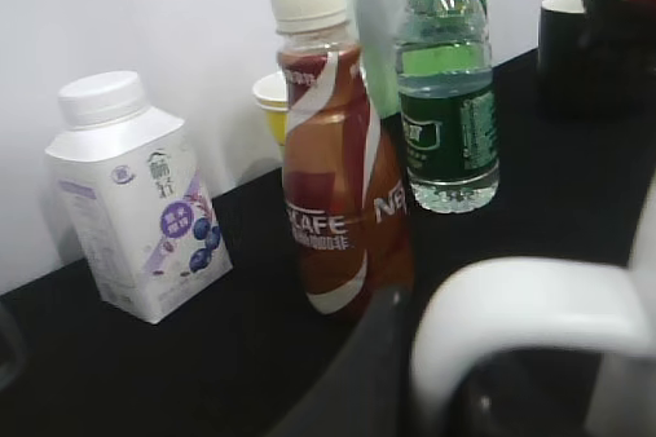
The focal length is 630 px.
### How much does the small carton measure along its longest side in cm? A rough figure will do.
It's about 13 cm long.

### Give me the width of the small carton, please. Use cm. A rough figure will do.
7 cm

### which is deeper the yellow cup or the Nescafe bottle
That's the yellow cup.

